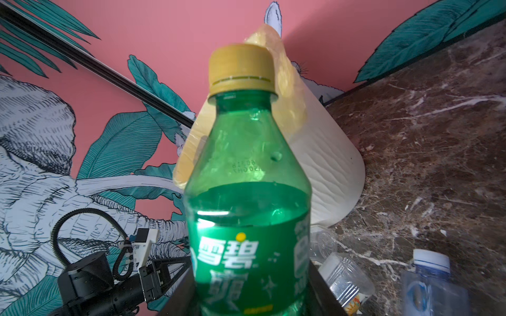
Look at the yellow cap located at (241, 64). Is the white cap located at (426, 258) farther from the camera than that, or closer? farther
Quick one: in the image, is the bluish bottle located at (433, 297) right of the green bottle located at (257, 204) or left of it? right
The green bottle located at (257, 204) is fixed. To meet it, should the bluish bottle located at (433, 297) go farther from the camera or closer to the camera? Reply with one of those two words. closer
